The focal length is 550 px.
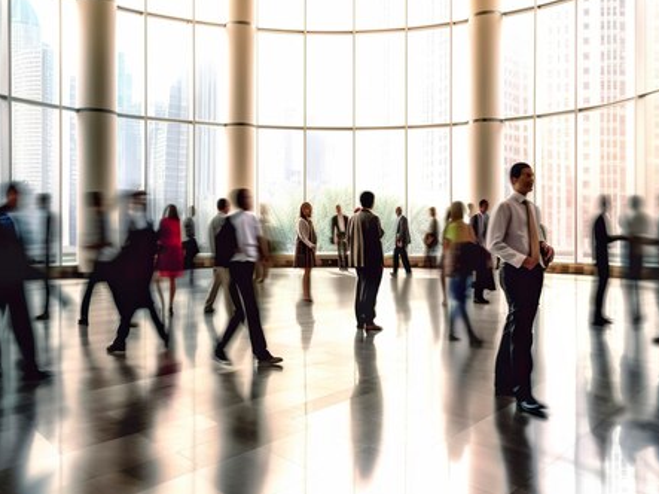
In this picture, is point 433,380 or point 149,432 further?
point 433,380

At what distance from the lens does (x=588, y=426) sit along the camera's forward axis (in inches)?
159

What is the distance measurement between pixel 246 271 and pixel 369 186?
14.3m

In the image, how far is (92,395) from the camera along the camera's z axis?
4.90 metres

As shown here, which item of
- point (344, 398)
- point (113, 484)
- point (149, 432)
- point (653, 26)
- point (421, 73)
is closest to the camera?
point (113, 484)

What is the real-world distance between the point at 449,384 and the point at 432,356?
1.11 metres

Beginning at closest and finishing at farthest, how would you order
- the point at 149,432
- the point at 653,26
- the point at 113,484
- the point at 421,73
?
the point at 113,484
the point at 149,432
the point at 653,26
the point at 421,73

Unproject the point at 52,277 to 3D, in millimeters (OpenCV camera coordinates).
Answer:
(-7574, 828, 15186)

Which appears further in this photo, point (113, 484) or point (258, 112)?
point (258, 112)

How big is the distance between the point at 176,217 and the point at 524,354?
5822mm

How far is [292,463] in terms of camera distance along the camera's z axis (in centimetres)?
340

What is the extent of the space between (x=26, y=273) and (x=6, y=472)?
97.7 inches

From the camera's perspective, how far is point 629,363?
5.92 metres

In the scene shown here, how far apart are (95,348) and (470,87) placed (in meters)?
14.4

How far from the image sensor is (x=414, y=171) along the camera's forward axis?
754 inches

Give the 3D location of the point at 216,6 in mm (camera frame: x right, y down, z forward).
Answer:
(-3898, -8299, 18783)

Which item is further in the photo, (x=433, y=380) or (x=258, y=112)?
(x=258, y=112)

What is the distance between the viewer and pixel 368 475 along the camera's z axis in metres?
3.24

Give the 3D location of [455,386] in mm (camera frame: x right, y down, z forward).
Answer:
(1157, 1269, 5037)

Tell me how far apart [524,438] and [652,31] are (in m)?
13.8

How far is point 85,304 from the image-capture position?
8.20 m

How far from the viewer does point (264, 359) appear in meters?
5.86

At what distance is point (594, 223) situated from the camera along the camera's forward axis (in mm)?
8129
